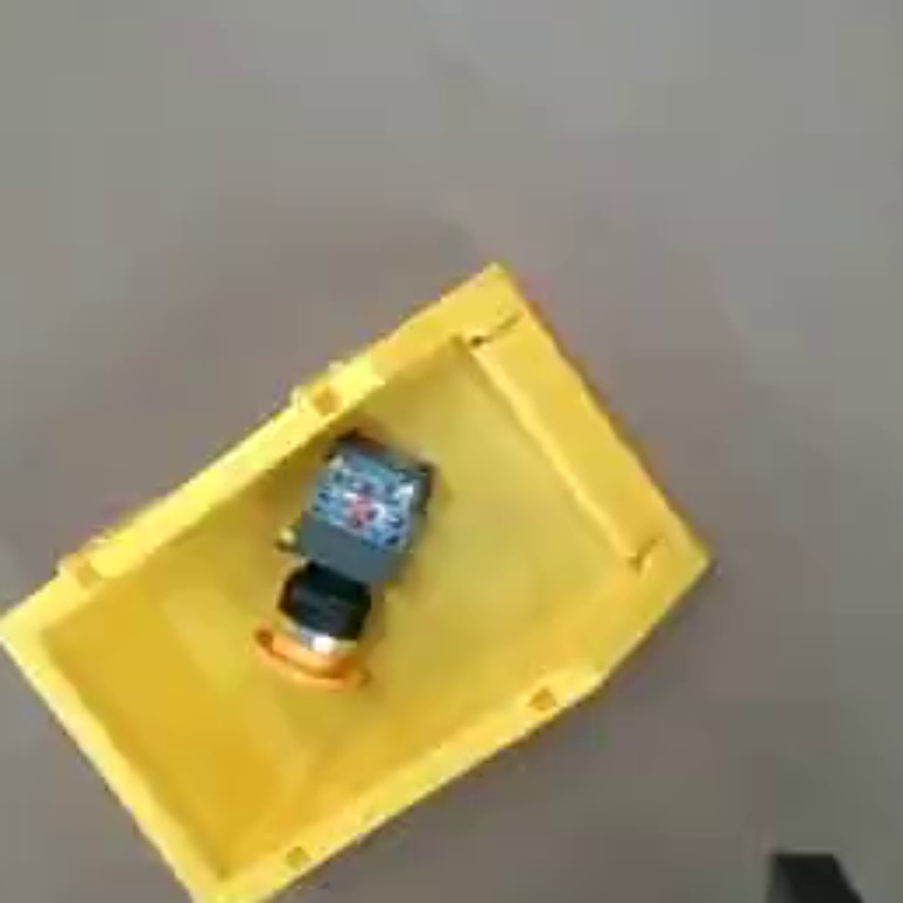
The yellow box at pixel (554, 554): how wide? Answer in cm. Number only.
11.2

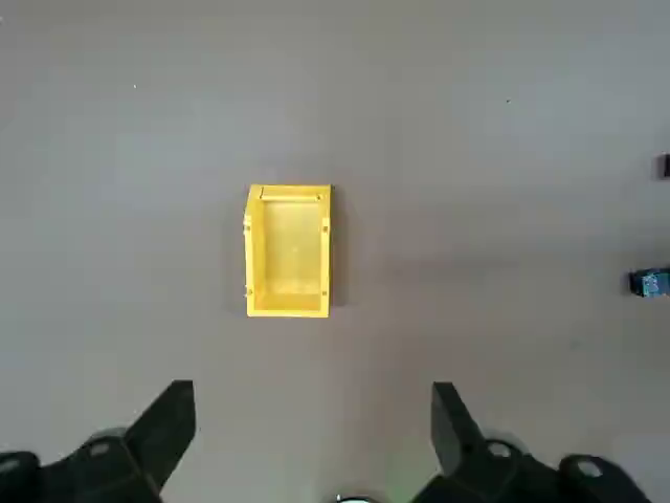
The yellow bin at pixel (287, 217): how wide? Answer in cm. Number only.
11.4

